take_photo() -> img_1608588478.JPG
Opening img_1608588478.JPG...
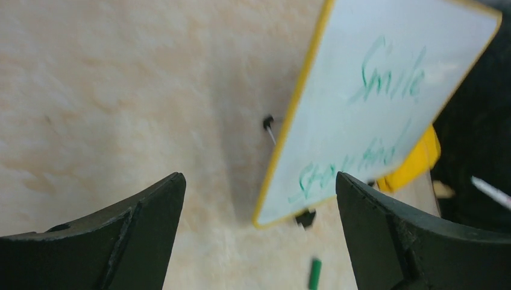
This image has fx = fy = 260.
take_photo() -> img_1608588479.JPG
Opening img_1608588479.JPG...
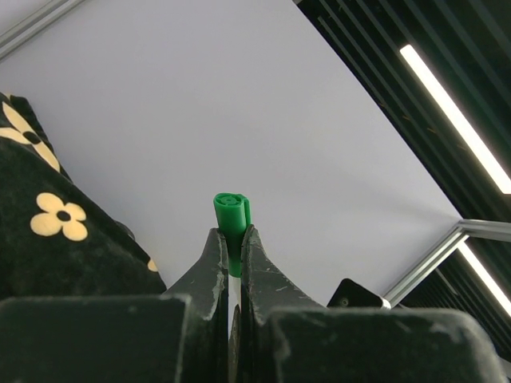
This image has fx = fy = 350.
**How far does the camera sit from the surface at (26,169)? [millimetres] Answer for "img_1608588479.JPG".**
583

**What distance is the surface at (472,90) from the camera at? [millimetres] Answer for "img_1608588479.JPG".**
1997

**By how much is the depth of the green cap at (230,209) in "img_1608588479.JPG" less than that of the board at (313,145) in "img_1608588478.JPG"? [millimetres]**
132

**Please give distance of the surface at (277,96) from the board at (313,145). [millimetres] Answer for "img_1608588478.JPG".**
179

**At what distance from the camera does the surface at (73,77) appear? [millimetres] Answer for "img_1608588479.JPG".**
764

